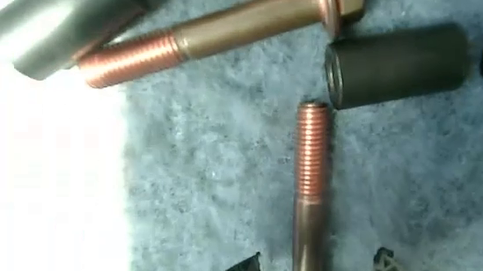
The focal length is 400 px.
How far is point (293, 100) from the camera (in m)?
0.116
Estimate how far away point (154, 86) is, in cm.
11.4
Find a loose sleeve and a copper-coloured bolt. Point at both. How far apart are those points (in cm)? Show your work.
Loose sleeve: at (400, 63), depth ≈ 10.0 cm
Copper-coloured bolt: at (310, 189), depth ≈ 12.4 cm
Gap across the image ≈ 3.8 cm
Depth gap = 12.4 - 10.0 = 2.4 cm
Distance = sqrt(gap across the image^2 + depth gap^2) = sqrt(3.8^2 + 2.4^2) = 4.5 cm
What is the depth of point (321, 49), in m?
0.110
